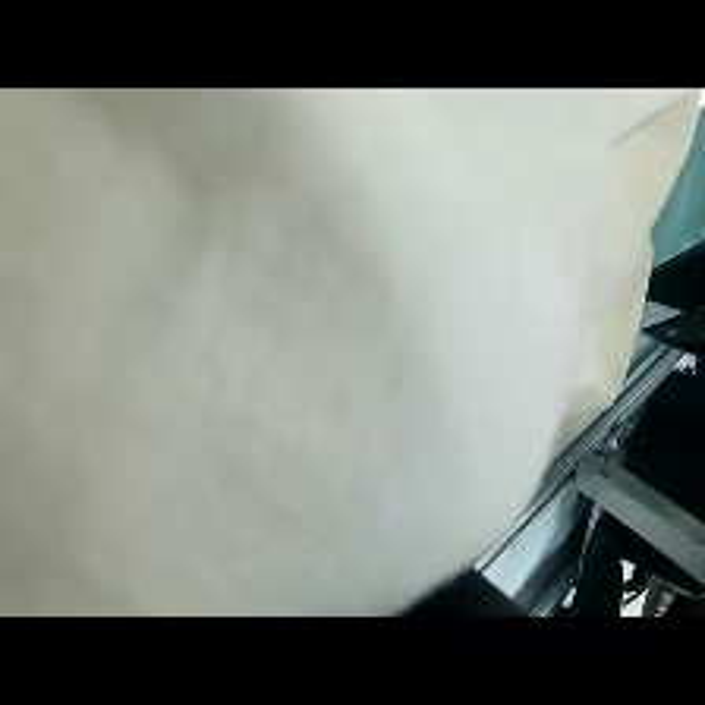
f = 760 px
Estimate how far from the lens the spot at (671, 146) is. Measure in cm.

42.5 cm

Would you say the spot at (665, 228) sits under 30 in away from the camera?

Yes

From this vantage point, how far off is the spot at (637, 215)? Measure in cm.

41.8 cm

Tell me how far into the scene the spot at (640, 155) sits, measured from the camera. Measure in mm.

392 mm

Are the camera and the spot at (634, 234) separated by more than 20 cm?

Yes

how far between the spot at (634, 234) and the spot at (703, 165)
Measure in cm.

10.9 cm

